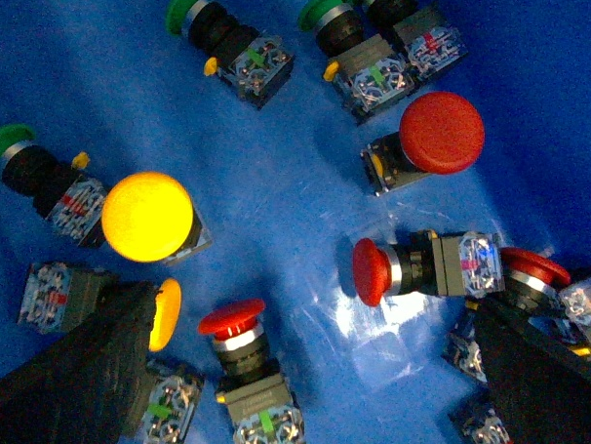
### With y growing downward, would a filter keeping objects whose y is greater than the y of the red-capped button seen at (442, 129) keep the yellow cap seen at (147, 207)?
yes

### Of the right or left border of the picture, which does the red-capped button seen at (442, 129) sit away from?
left

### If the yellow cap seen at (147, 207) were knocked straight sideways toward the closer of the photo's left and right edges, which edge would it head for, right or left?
left

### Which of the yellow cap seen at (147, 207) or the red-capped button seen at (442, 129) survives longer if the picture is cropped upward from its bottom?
the red-capped button

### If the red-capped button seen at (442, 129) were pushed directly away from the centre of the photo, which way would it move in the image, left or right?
right

